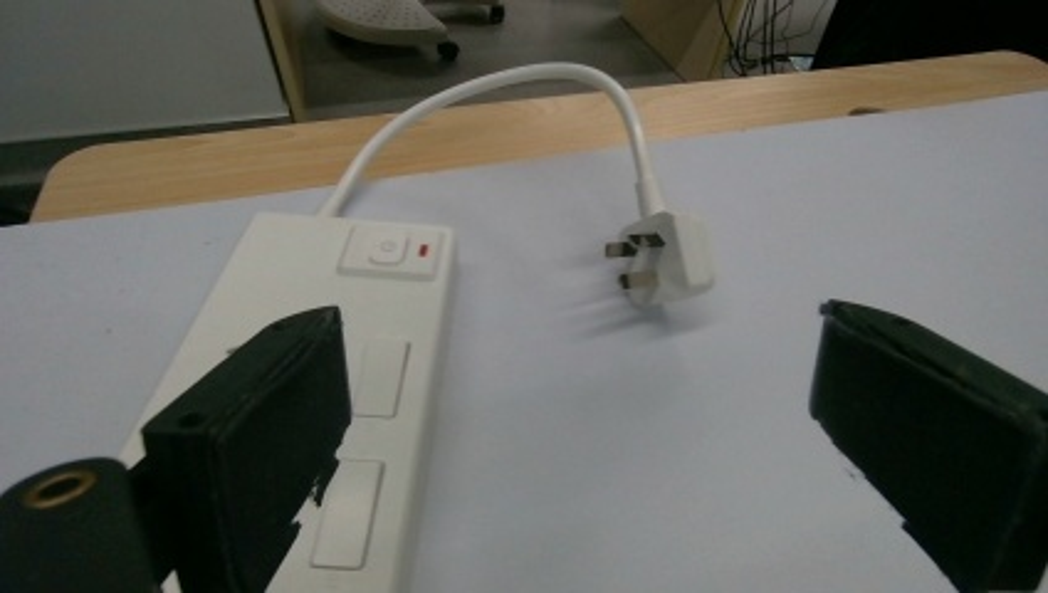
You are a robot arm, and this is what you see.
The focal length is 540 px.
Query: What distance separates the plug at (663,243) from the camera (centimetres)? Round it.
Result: About 22 centimetres
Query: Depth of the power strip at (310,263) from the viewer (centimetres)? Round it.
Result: About 21 centimetres
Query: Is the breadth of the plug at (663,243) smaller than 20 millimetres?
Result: No
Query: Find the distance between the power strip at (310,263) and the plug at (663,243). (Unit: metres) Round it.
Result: About 0.14 metres
